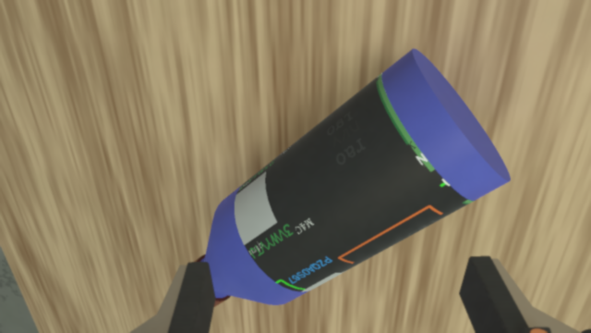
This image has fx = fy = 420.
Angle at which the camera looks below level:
59 degrees
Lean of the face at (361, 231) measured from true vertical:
79 degrees
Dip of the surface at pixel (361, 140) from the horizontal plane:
44 degrees
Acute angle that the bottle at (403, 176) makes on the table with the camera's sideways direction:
44 degrees
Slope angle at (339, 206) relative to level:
15 degrees
